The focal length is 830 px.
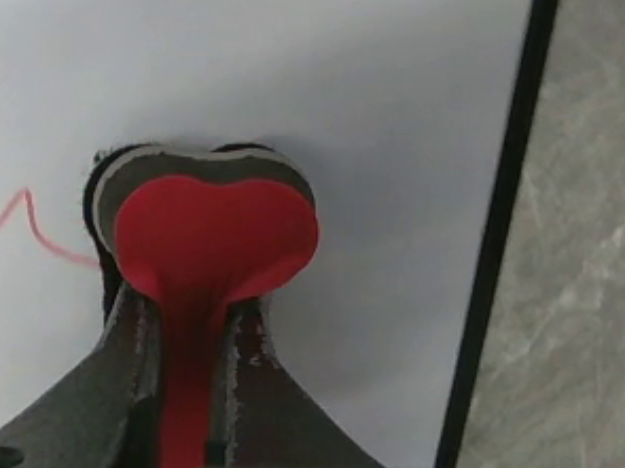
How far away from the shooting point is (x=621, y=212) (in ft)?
1.189

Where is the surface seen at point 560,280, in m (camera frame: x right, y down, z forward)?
(0.102, 0.019, 0.354)

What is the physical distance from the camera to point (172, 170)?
133 mm

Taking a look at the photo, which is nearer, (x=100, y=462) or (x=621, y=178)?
(x=100, y=462)

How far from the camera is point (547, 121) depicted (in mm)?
352

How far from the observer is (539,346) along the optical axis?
351mm

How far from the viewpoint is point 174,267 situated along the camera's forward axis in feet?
0.438

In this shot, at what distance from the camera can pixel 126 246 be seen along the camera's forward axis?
0.432 ft

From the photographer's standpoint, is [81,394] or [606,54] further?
[606,54]

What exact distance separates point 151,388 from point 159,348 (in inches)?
0.70

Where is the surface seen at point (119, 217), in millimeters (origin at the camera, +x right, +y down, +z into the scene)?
(-31, -3, 131)

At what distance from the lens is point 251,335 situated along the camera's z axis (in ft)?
0.387

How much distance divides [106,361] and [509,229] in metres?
0.264

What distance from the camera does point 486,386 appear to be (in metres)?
0.344

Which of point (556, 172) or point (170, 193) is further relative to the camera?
point (556, 172)

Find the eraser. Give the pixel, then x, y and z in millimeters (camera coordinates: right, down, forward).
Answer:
[210, 236], at (-17, 0, 134)

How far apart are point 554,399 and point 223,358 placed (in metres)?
0.270

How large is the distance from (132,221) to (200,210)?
11 mm
